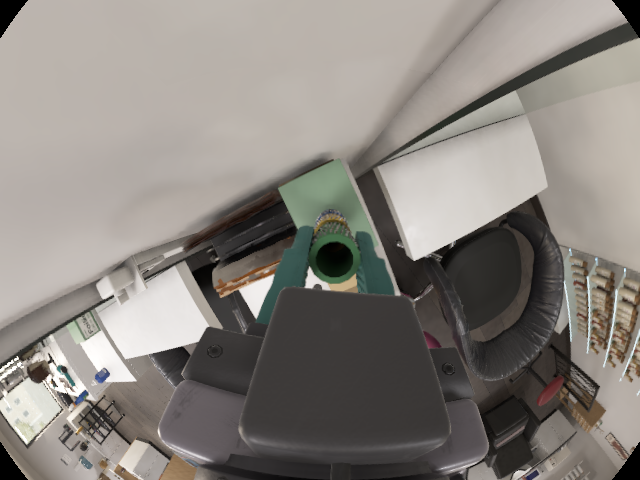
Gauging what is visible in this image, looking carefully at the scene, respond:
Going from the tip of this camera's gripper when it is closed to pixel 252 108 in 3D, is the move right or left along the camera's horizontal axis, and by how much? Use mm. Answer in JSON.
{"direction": "left", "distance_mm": 47}

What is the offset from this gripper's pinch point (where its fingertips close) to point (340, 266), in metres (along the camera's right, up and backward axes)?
(0.003, -0.018, 0.018)

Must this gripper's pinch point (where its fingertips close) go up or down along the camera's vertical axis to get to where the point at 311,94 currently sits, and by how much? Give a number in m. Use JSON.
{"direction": "up", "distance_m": 0.086}

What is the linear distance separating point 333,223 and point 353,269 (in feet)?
0.204

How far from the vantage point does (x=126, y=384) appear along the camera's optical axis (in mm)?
1821

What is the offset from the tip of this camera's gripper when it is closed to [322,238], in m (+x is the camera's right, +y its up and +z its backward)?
(-0.009, 0.000, 0.040)

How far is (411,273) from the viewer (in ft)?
4.407

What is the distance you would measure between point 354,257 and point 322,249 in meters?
0.058

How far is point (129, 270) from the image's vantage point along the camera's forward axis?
282 mm

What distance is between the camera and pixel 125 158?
0.249 ft

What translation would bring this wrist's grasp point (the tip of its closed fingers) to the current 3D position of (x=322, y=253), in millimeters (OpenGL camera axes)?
(-9, -11, -5)

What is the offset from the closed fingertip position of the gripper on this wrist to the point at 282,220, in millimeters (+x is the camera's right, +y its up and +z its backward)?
(-84, 38, -276)

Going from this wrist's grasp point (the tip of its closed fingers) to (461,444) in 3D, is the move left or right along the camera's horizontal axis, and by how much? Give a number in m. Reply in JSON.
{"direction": "right", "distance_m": 0.022}

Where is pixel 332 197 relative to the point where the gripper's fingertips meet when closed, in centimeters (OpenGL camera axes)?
(0.7, 5.7, -14.0)

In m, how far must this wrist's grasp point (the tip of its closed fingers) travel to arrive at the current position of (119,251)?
0.281

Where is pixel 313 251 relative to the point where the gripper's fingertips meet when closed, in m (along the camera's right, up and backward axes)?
(-0.014, -0.007, 0.039)

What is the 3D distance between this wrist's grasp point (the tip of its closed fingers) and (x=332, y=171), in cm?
16.2

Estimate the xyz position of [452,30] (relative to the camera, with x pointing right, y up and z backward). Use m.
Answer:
(0.073, 0.115, -0.071)

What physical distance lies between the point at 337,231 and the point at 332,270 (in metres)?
0.025

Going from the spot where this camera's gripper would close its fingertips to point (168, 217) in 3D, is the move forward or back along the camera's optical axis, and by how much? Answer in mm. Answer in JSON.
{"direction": "forward", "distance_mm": 58}
